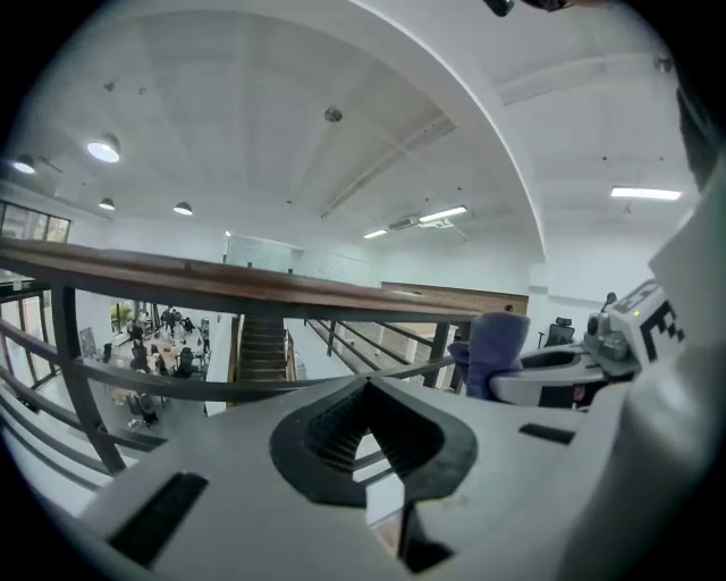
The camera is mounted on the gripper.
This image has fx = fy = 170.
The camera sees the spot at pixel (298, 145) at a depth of 2.91 m.
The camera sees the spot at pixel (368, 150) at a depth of 2.95 m.
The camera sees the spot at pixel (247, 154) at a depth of 3.01 m.
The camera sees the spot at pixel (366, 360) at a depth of 1.35 m.
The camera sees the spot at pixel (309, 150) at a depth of 3.05 m.
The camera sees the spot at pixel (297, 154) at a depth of 3.19 m.
